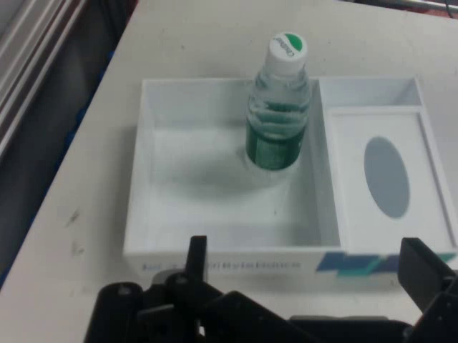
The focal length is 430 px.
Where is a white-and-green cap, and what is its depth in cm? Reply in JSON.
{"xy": [287, 51], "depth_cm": 37.1}
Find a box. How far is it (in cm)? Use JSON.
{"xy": [366, 187], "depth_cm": 41.5}
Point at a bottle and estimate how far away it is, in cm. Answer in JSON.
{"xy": [279, 100], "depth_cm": 39.9}
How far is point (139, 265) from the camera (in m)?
0.399
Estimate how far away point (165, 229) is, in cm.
47.1
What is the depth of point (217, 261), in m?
0.392
